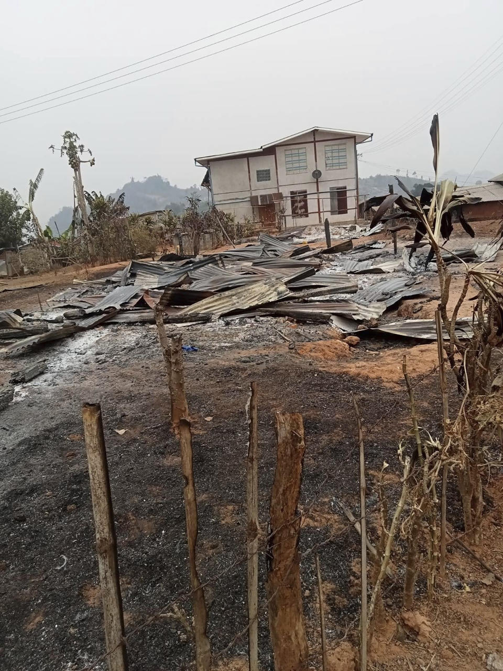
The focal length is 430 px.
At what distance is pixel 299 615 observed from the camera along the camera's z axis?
4.76 feet

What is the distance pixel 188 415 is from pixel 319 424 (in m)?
1.09

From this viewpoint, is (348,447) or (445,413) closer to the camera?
(445,413)

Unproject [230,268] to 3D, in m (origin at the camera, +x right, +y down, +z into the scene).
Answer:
(-0.50, -1.64, 10.41)

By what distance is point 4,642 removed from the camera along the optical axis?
1.85 m

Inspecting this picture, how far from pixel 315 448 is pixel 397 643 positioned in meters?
1.52

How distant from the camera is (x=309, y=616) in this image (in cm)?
186

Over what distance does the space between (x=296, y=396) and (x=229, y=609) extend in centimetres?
235

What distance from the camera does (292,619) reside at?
1.44 metres

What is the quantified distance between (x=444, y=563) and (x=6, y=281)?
18636 millimetres

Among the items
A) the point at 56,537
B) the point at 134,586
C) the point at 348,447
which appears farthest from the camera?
the point at 348,447

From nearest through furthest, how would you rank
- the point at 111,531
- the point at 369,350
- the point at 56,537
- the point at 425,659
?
the point at 111,531
the point at 425,659
the point at 56,537
the point at 369,350

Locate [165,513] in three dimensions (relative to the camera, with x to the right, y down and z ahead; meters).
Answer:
(-0.52, 1.09, 2.60)

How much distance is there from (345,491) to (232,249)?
1407 cm

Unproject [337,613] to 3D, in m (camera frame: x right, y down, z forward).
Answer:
(0.37, 1.20, 1.84)

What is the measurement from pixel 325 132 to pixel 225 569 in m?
26.8

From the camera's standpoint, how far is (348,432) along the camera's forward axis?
337cm

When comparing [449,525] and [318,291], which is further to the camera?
[318,291]

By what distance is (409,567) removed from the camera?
173cm

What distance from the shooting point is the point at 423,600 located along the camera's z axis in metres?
1.87

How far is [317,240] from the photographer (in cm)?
1762

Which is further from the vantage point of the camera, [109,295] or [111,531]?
[109,295]

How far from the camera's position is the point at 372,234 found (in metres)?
17.5
